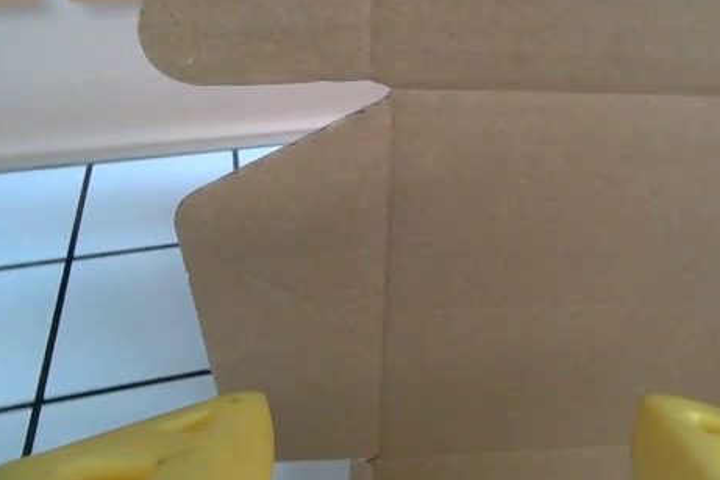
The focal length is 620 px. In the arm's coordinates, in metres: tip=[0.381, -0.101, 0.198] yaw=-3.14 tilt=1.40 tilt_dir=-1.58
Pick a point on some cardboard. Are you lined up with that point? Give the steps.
Cardboard: at (644, 168)
Spot straight below the gripper: below the image
Gap right in the image ≈ 0.047 m
Gap up in the image ≈ 0.072 m
Image right, in the arm's axes = (cos(yaw), sin(yaw)) = (cos(-3.14), sin(-3.14)) = (-1.000, -0.002)
Image up, in the arm's axes = (-sin(yaw), cos(yaw)) = (0.002, -1.000)
Move = gap right * image right + gap up * image up = 0.047 * (-1.000, -0.002) + 0.072 * (0.002, -1.000) = (-0.047, -0.072) m
New position = tip + move = (0.381, -0.101) + (-0.047, -0.072) = (0.334, -0.173) m
Distance to move = sqrt((-0.047)^2 + (-0.072)^2) = 0.086 m
Lined up (within 0.02 m)? 0.086 >= 0.02, so no
